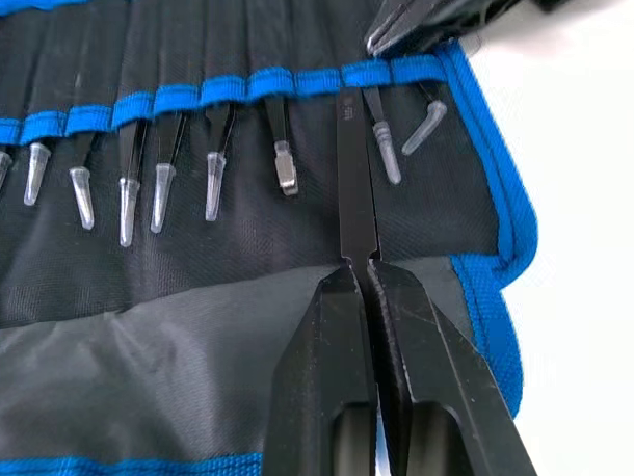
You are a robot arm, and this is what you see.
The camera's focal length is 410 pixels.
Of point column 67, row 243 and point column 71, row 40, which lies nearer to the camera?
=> Looking at point column 67, row 243 and point column 71, row 40, what sits nearer the lens is point column 67, row 243.
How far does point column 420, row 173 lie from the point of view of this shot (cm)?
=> Along the camera's viewing axis, point column 420, row 173 is 13.7 cm out.
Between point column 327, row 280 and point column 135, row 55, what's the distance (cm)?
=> The straight-line distance between point column 327, row 280 and point column 135, row 55 is 13.5 cm.
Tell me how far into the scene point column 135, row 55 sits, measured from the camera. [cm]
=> The depth of point column 135, row 55 is 16.3 cm.
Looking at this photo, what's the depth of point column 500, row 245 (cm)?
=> Point column 500, row 245 has a depth from the camera of 12.6 cm.
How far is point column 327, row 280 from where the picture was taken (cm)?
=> Measured from the camera, point column 327, row 280 is 8.6 cm away.
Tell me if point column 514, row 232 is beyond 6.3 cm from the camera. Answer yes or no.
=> yes
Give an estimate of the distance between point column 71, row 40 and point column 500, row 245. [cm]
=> The estimated distance from point column 500, row 245 to point column 71, row 40 is 18.8 cm.
